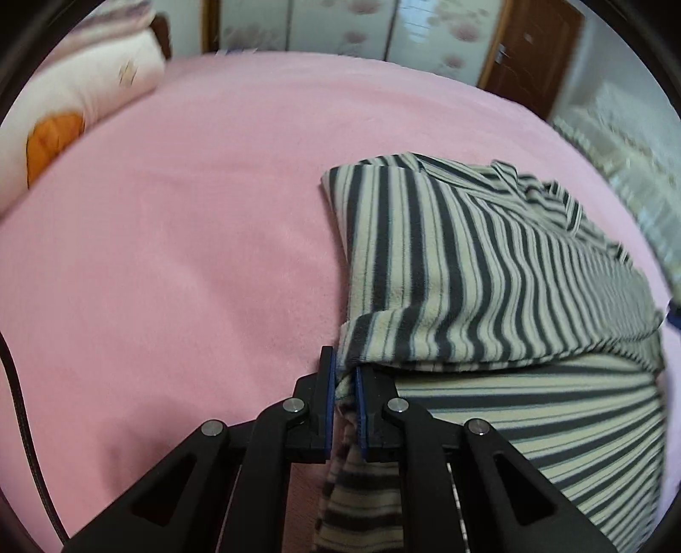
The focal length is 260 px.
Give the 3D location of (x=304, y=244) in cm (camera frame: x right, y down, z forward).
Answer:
(-2.2, -2.8, 16.6)

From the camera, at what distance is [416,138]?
290 millimetres

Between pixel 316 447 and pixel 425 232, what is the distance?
0.433 ft

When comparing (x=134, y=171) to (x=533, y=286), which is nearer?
(x=533, y=286)

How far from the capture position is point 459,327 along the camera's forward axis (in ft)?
0.40

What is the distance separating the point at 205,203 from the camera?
0.18 m

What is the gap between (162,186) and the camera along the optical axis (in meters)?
0.20

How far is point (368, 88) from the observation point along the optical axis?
17.95 inches

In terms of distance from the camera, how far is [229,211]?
179mm

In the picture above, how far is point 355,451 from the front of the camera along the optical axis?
93 mm

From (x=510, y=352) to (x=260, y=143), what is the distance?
29.1cm

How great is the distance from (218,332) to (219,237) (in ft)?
0.24

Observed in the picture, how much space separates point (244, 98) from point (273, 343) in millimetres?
457

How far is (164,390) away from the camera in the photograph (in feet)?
0.34

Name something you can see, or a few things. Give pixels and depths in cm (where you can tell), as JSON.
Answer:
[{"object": "pink bed", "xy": [191, 212], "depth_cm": 17.7}, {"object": "white pillow", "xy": [85, 102]}, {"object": "dark cable", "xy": [25, 425]}]

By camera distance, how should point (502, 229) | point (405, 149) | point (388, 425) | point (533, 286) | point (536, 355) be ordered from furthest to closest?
point (405, 149) > point (502, 229) > point (533, 286) > point (536, 355) > point (388, 425)

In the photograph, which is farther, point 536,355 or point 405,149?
point 405,149

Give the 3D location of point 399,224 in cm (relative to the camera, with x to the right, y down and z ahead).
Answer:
(3.7, -3.9, 15.4)
